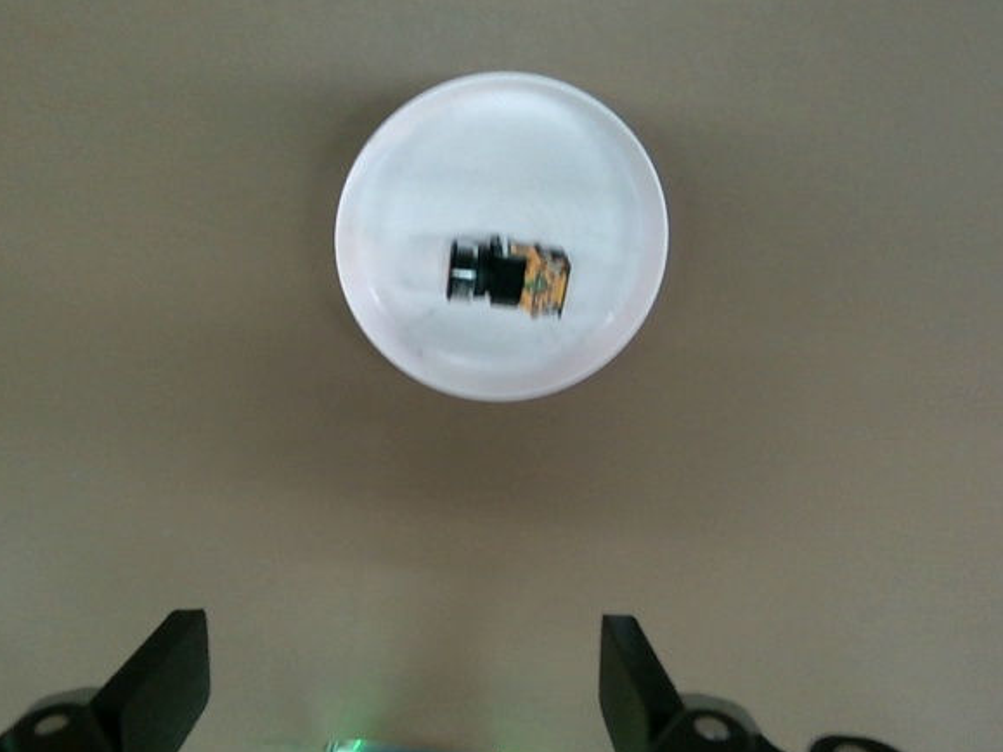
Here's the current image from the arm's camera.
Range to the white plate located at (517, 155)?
Estimated at 36 centimetres.
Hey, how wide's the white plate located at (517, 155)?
Around 18 centimetres, I'd say.
